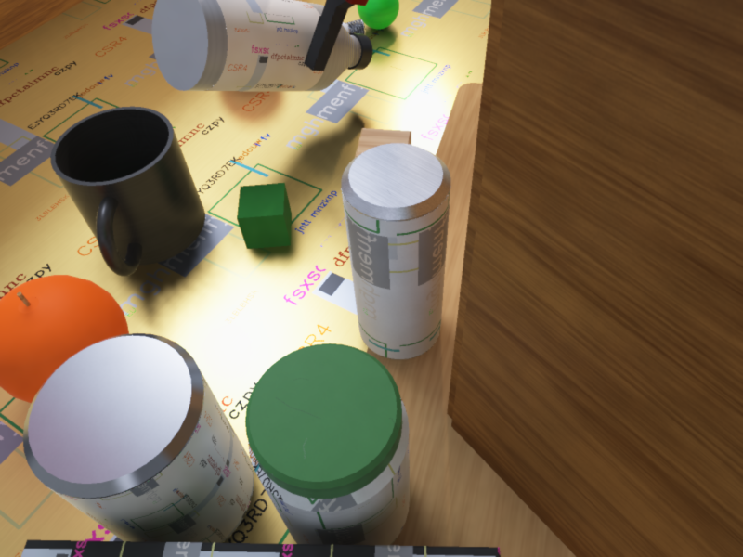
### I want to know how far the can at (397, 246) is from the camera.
28.8 centimeters.

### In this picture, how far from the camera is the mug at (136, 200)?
39.3 centimeters.

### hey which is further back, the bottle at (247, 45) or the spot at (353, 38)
The spot at (353, 38).

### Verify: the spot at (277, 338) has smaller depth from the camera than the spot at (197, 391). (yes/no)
No.

